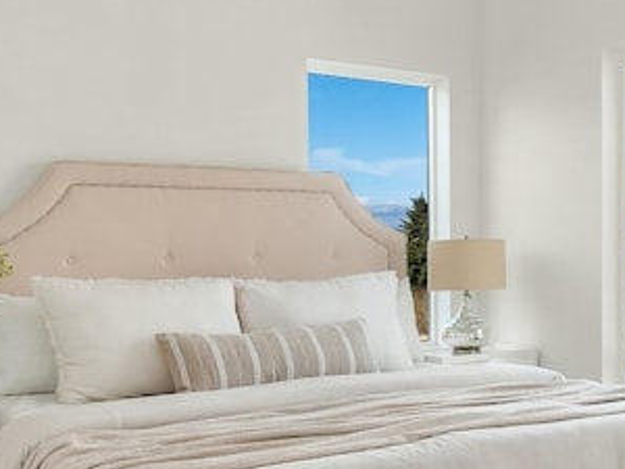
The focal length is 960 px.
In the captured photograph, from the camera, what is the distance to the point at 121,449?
2.32m

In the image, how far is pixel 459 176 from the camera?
486cm

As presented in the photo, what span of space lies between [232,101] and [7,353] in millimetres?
1431

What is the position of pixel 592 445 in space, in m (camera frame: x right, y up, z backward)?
(0.72, -0.54, -2.42)

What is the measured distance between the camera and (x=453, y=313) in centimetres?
485

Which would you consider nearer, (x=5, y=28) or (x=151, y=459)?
(x=151, y=459)

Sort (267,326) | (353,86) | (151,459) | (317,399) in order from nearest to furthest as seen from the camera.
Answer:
1. (151,459)
2. (317,399)
3. (267,326)
4. (353,86)

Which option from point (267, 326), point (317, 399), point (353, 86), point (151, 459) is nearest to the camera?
point (151, 459)

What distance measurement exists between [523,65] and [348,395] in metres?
2.33

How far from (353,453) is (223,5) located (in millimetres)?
2548

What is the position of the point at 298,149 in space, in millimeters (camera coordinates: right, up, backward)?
(-58, 391, -4413)

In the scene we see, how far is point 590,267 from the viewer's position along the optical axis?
426cm

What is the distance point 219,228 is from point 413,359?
0.98 metres

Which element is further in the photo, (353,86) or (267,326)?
(353,86)

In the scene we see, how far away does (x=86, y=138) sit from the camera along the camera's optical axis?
3966 millimetres

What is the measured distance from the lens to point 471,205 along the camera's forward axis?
16.1 ft

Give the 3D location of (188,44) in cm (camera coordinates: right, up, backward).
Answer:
(-52, 81, -416)

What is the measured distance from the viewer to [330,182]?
4399 mm

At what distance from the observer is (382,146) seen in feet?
15.7

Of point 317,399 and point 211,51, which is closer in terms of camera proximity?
point 317,399

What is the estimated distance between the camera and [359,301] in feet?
12.4

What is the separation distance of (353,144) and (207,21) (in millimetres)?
959

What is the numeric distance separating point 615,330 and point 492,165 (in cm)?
109
